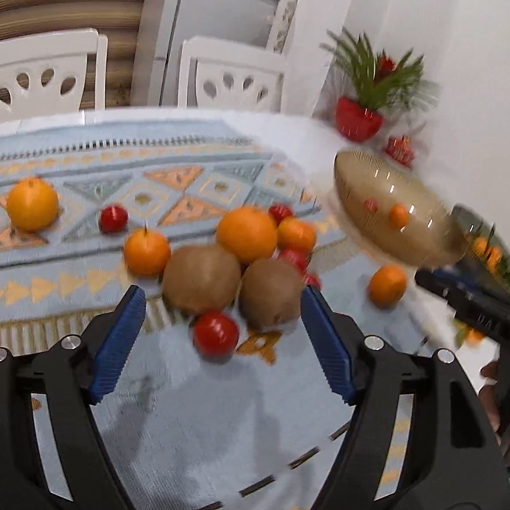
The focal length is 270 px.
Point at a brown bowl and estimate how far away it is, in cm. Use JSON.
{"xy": [431, 241], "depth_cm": 36.8}
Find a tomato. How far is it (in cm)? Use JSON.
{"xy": [215, 333], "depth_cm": 17.3}
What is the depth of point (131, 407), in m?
0.14
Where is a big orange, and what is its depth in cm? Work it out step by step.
Position in the image: (246, 231)
Opposite edges: (225, 214), (274, 252)
Size in pixels = √((274 - 225)² + (252 - 214)²) = 62 px
True size ≈ 5.6 cm
Depth = focal length × true size / size in pixels = 270 × 5.6 / 62 = 24.4 cm
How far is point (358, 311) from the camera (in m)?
0.24
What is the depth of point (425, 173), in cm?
64.0
